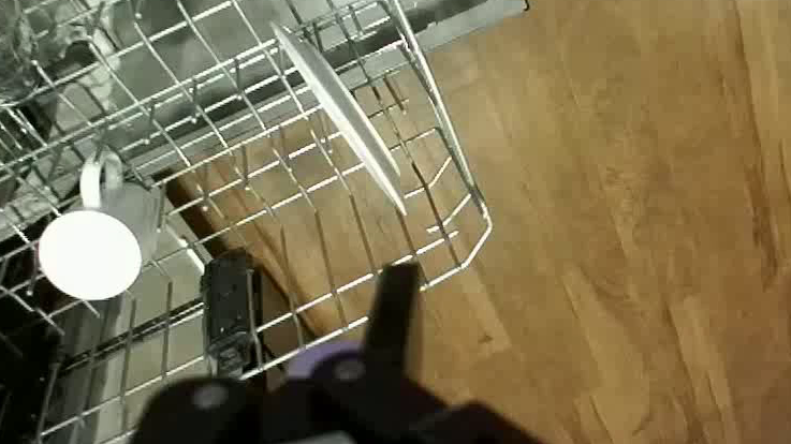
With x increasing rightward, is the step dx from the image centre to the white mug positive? no
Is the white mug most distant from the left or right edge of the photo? right
